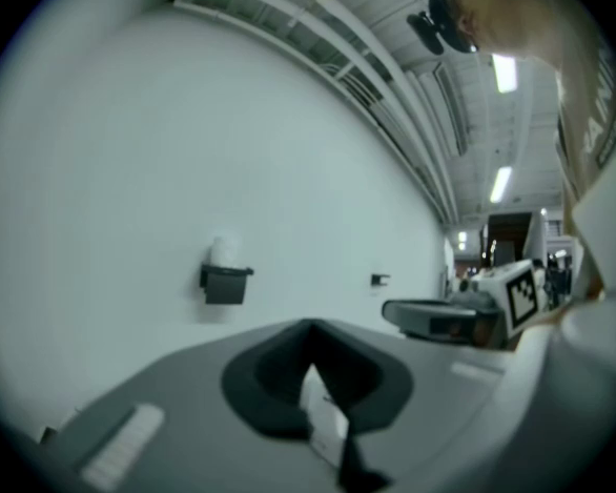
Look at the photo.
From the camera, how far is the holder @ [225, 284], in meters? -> about 0.479 meters
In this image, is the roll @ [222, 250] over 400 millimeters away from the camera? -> yes
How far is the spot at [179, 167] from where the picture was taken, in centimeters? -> about 44.9 centimeters
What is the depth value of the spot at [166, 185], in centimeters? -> about 42.8 centimeters
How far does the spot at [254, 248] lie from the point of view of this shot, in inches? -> about 25.0 inches
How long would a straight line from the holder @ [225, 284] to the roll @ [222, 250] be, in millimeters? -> about 122 millimeters
